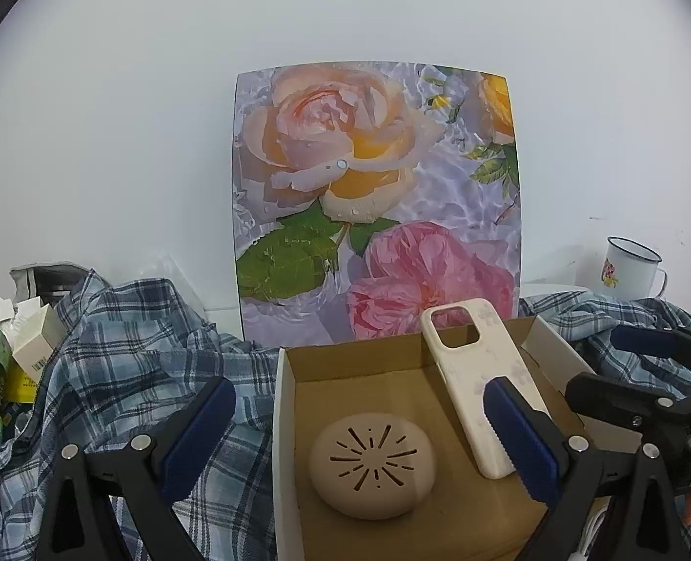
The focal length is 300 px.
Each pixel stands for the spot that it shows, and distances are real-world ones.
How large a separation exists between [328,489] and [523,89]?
48.4 cm

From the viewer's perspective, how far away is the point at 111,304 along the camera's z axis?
9.21 inches

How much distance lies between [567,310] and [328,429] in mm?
300

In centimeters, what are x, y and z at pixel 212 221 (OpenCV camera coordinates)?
(-16.5, -7.4, 34.1)

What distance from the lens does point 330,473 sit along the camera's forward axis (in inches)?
6.02

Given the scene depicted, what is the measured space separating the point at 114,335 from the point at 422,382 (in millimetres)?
288

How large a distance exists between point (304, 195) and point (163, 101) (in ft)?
0.77

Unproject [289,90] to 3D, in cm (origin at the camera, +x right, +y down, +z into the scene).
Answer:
(-5.9, -19.4, 25.8)

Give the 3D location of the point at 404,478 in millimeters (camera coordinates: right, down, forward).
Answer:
(34, 118, 148)

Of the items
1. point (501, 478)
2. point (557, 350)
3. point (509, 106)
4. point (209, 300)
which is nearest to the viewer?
point (501, 478)

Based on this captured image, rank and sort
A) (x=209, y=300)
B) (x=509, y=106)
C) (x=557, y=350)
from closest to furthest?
(x=557, y=350), (x=509, y=106), (x=209, y=300)

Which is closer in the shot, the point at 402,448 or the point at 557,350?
the point at 402,448

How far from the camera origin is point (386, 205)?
277 millimetres

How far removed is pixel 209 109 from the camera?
28.3 cm

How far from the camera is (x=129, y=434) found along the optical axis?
170 millimetres

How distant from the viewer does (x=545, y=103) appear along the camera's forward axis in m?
0.30

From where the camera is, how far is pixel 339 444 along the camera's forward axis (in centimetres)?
17.3

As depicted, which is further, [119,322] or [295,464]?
[119,322]

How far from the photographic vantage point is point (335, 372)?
0.24 metres

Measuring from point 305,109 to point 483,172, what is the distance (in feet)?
0.62

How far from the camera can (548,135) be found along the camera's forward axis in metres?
0.32

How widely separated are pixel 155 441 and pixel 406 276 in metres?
0.26
